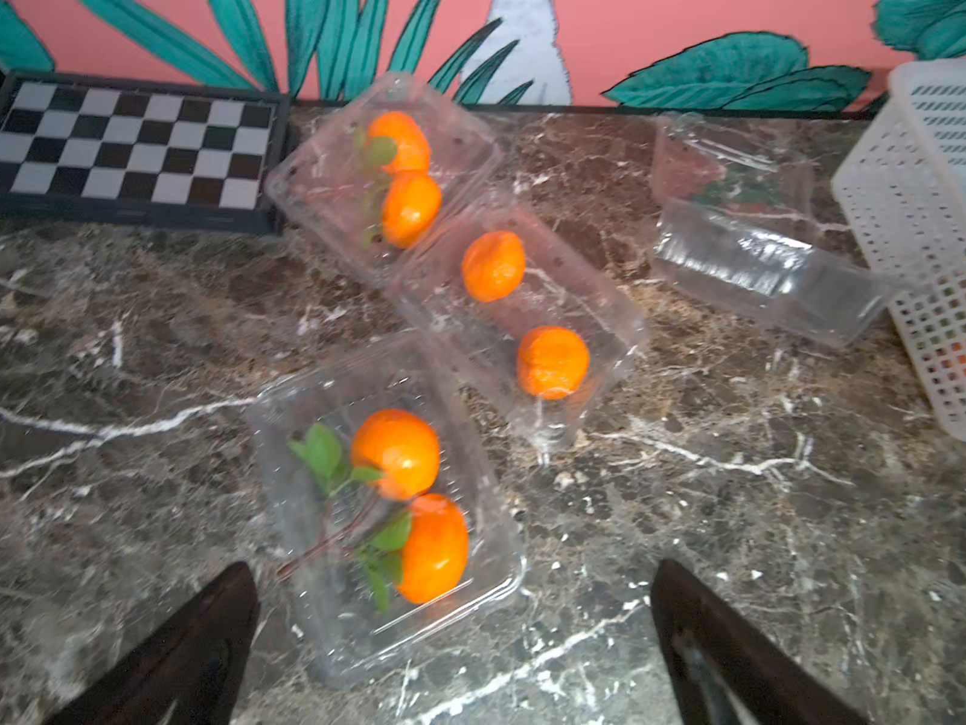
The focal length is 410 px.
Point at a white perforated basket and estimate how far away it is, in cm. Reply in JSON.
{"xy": [925, 185], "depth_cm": 35.9}
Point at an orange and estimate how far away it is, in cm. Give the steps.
Location: (397, 444)
Edge pixels: (367, 418), (430, 487)
Size in the image = √((430 - 367)² + (487 - 418)²) = 93 px
Physical size ≈ 6.1 cm
Distance from the camera = focal length × physical size / size in the image = 410 × 6.1 / 93 = 26.9 cm
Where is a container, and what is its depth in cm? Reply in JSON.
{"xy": [361, 640], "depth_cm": 28.2}
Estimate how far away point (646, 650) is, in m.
0.295
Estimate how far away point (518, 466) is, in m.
0.331
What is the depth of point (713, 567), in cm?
31.8
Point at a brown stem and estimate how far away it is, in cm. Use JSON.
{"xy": [293, 565], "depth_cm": 29.4}
